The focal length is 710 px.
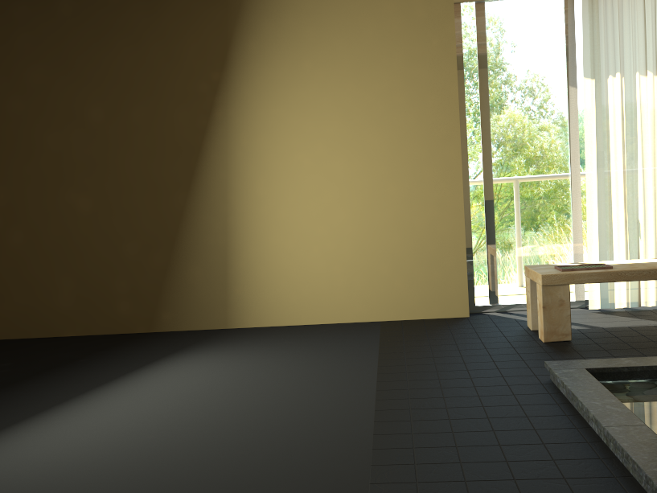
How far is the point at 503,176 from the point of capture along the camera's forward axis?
5.19m

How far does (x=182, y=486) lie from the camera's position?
2.39 metres

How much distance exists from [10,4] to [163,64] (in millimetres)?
1223

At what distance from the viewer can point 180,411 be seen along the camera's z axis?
325 centimetres

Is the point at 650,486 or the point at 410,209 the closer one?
the point at 650,486

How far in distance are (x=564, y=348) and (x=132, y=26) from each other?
12.1ft

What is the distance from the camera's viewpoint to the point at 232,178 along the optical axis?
5192mm

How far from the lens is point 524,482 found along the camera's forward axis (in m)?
2.24

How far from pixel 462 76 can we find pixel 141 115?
2347 mm

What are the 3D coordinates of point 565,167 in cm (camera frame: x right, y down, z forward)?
(171, -57, 515)

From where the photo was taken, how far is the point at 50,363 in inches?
176

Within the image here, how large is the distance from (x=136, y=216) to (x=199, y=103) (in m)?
0.96

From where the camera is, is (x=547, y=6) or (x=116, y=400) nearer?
(x=116, y=400)

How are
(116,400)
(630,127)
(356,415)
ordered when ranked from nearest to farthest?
(356,415) → (116,400) → (630,127)

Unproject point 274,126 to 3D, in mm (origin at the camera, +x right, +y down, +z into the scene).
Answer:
(-388, -862, 5137)

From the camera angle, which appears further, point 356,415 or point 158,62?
point 158,62

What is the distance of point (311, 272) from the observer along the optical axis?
17.1ft

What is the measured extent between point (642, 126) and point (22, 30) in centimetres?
447

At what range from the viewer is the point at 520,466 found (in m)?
2.37

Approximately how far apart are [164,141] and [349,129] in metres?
1.36

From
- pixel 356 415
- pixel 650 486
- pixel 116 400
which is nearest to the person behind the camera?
pixel 650 486

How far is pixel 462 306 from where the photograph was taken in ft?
16.8

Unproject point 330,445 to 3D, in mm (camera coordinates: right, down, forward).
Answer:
(9, 751, 2688)
